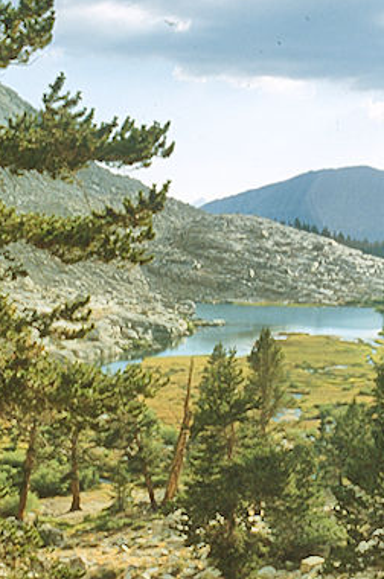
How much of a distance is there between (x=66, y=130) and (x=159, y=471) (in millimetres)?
29065

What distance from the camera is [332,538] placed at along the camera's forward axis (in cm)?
2323

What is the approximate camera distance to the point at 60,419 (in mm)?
9047

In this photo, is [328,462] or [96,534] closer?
[96,534]

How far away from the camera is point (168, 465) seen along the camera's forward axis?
38305 mm

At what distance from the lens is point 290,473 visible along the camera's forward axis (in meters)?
18.2

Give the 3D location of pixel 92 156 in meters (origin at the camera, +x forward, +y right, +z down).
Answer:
(9.84, -1.47, -1.97)

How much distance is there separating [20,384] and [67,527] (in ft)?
86.2

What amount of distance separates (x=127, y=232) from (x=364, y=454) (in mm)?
7561

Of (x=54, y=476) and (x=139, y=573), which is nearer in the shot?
(x=139, y=573)

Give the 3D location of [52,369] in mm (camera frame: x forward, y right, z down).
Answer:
(9352, -1973, 1140)

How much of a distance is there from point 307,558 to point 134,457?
14715mm

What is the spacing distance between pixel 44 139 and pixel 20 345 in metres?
2.92

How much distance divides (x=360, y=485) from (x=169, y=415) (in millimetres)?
56787

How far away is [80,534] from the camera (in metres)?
30.7

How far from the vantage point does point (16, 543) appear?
8.47 metres

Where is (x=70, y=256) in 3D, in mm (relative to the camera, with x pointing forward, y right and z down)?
(9584, -1749, -469)

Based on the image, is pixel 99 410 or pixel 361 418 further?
pixel 361 418

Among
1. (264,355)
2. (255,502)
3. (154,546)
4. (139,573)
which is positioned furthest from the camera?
(264,355)

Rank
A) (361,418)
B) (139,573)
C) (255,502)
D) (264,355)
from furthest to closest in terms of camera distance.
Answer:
1. (264,355)
2. (361,418)
3. (139,573)
4. (255,502)

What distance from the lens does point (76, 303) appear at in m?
10.2

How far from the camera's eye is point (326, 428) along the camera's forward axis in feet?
185

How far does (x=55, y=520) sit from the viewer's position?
34.1m
